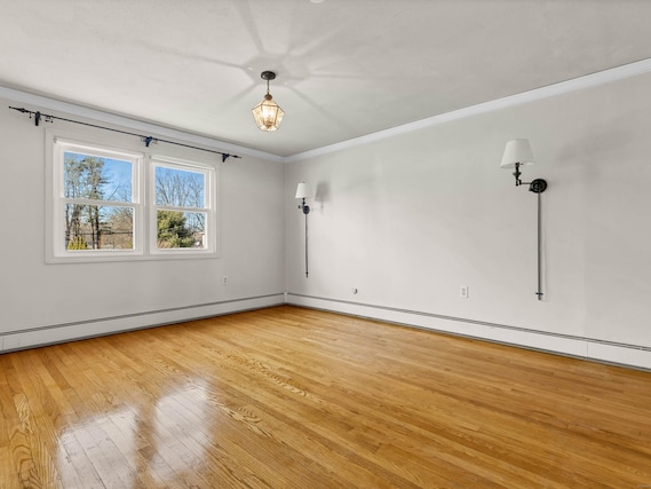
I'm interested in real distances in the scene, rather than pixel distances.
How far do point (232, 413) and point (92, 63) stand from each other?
10.1 feet

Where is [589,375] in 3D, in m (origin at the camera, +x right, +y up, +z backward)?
(2.21, -1.09, -2.93)

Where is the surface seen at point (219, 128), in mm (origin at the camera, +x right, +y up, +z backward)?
(-1466, 1585, -4556)

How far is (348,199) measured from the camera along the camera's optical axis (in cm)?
524

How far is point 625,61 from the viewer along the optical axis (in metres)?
3.04

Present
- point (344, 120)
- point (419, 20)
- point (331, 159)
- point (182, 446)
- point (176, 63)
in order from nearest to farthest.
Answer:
point (182, 446) → point (419, 20) → point (176, 63) → point (344, 120) → point (331, 159)

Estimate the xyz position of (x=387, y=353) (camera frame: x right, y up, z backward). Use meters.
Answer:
(0.62, -1.10, -3.44)

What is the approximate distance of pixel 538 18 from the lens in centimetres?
243

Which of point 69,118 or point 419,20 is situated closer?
point 419,20

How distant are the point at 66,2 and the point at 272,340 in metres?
3.35

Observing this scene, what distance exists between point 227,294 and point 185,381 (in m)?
2.66

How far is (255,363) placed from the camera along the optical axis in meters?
3.11

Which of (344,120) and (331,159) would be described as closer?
(344,120)

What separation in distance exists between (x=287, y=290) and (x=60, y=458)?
4.54 m

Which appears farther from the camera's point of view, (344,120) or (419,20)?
(344,120)

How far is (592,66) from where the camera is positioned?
10.2 ft

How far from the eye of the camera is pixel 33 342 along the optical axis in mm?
3446

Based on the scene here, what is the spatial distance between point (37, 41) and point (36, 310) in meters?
2.62

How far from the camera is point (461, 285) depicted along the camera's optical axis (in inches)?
160

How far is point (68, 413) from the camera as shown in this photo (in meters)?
2.12

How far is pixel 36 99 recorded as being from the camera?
11.3 feet

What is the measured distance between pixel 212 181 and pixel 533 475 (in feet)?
16.2

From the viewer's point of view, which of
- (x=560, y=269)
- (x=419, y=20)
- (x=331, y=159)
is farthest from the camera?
(x=331, y=159)
